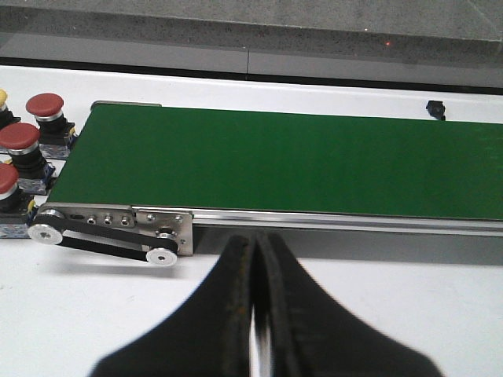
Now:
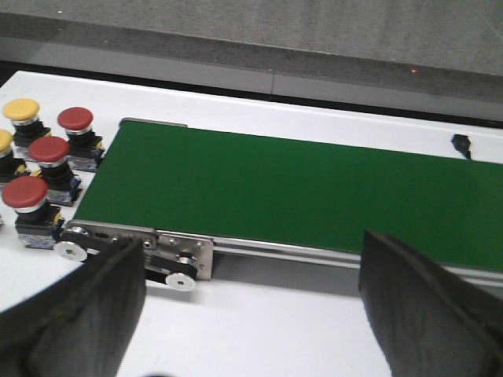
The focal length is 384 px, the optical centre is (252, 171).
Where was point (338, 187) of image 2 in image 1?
[315, 155]
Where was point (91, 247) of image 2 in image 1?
[67, 228]
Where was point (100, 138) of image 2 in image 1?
[73, 124]
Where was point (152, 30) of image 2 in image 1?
[120, 13]
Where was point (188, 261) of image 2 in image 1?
[168, 236]
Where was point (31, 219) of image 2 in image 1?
[2, 207]
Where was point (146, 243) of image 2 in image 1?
[123, 221]
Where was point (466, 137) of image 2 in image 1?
[440, 102]
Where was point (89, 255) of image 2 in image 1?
[64, 238]
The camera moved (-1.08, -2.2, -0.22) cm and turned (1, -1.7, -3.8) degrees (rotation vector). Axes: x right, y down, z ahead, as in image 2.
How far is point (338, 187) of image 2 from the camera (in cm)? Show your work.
Same point in image 1: (315, 155)
Lens distortion: small
With the camera's turn undone = (315, 155) rotated by (-1, 1.7, 3.8) degrees = (327, 166)
Shift in y = 166 - 187 = -21 px
Pixels from centre = 166 - 171 = -5 px
Depth = (focal length * move down - pixels from centre * move ahead) / shift = (384 * (-2.2) - (-5) * (-0.22)) / (-21) = (-844.8 - 1.1) / (-21) = -845.9 / (-21) = 40.3 cm
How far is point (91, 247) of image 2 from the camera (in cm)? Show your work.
Same point in image 1: (67, 228)
Lens distortion: small
With the camera's turn undone = (67, 228) rotated by (-1, 1.7, 3.8) degrees = (77, 222)
Shift in y = 222 - 247 = -25 px
Pixels from centre = 222 - 171 = 51 px
Depth = (focal length * move down - pixels from centre * move ahead) / shift = (384 * (-2.2) - 51 * (-0.22)) / (-25) = (-844.8 - (-11.22)) / (-25) = -833.58 / (-25) = 33.3 cm
